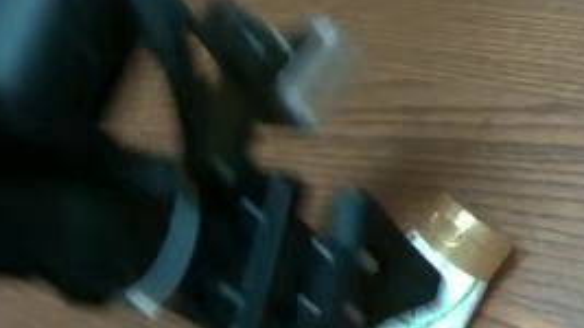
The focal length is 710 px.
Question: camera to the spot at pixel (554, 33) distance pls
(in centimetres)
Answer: 41.5 cm

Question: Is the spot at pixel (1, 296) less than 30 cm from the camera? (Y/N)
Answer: N

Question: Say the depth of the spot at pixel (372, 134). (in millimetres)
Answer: 459 mm

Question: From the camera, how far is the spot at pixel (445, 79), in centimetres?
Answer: 44.5 cm

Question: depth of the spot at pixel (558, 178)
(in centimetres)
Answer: 38.0 cm

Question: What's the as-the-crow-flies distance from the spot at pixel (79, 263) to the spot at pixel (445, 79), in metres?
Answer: 0.275 m

